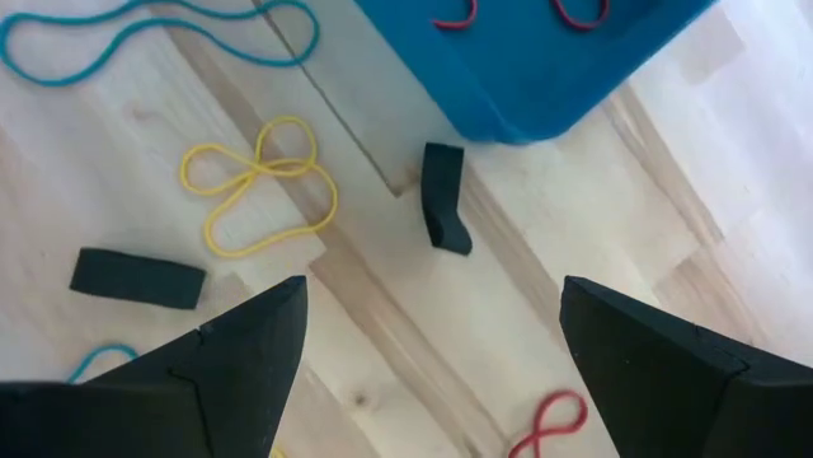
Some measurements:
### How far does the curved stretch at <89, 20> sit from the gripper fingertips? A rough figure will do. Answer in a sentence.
The straight-line distance between the gripper tips and the curved stretch at <89, 20> is 22 centimetres.

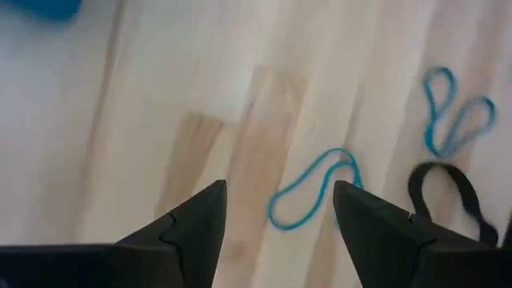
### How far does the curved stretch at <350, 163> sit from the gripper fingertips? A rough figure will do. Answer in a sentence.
The straight-line distance between the gripper tips and the curved stretch at <350, 163> is 13 centimetres.

